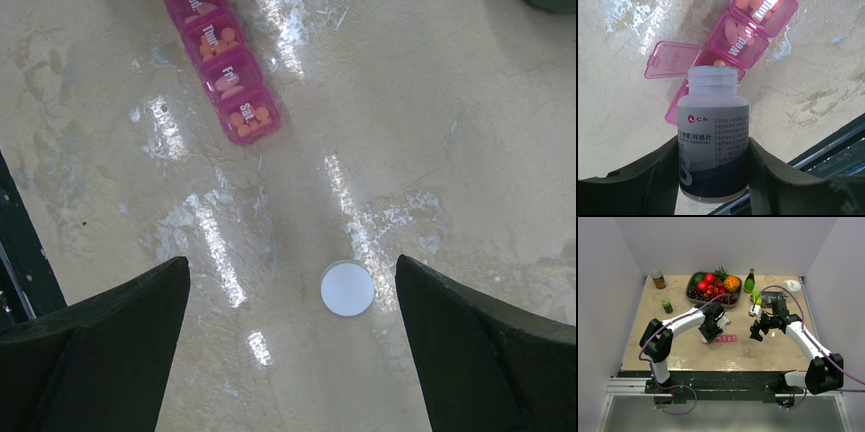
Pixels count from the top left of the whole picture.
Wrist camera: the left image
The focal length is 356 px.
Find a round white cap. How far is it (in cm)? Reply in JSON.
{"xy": [346, 289], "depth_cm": 25.4}
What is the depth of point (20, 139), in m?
0.267
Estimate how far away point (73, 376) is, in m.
0.072
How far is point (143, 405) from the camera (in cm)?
10.5
